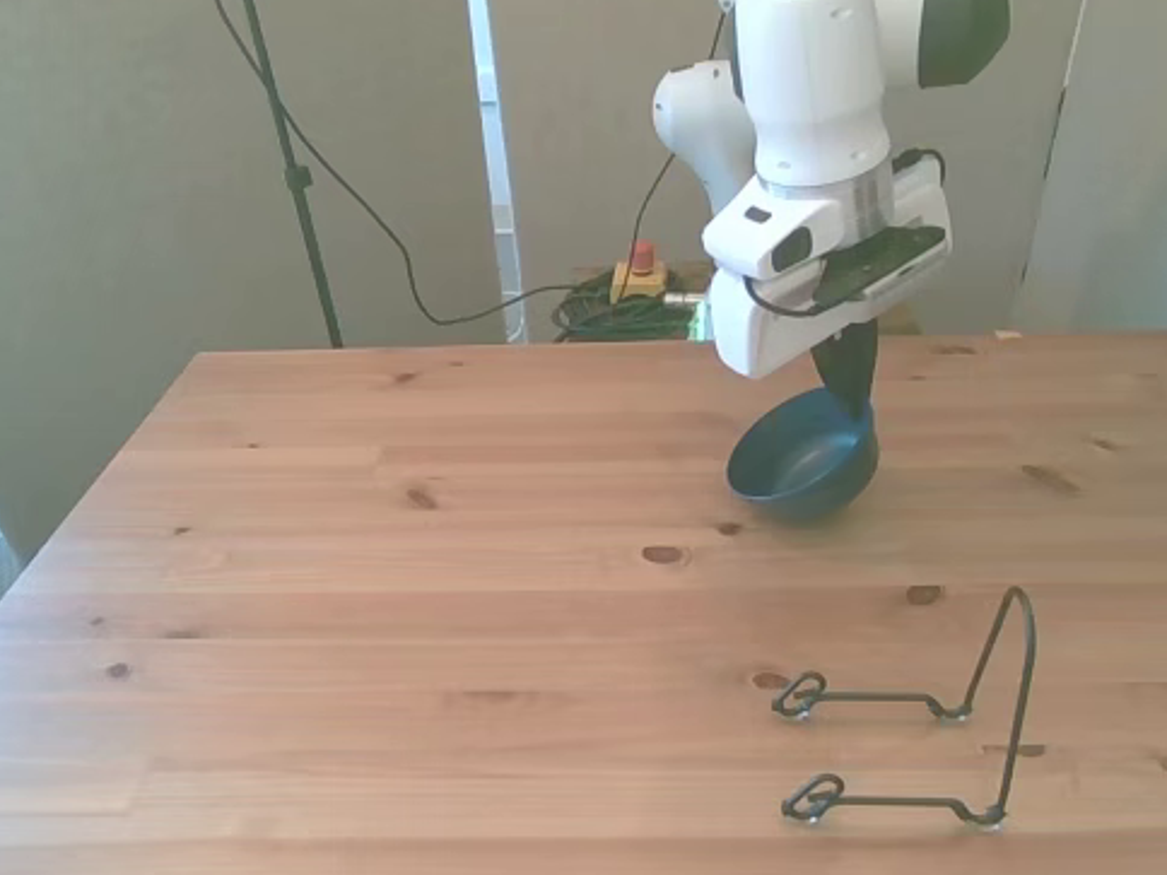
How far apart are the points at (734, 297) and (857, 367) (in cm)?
14.6
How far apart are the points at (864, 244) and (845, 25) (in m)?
0.149
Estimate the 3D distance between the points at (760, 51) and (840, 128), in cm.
6.7
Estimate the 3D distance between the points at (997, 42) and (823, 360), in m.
0.241
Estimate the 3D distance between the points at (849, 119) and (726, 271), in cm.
12.4
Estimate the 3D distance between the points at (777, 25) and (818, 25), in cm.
2.3
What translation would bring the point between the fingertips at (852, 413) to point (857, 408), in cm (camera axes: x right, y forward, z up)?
0.0, -1.7, 0.4
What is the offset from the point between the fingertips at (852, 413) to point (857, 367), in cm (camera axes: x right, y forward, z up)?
-0.5, -3.6, 3.5
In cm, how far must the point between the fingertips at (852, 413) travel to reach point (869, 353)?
5.9
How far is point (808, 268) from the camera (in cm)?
61.8
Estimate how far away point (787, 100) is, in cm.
55.8
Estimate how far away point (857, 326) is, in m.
0.692
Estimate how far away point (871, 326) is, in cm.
70.0
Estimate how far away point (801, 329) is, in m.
0.653
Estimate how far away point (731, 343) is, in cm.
64.0
